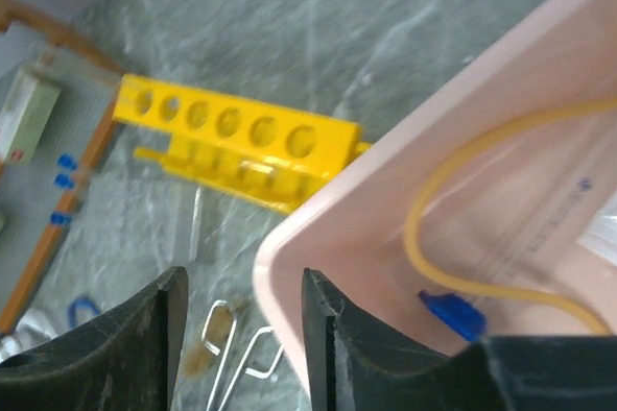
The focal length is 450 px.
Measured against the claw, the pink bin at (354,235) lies right.
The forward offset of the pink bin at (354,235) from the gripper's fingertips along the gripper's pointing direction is 9.3cm.
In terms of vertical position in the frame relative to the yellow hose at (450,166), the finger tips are further down.
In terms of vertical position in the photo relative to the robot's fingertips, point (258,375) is further down.
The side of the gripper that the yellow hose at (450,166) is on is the right.
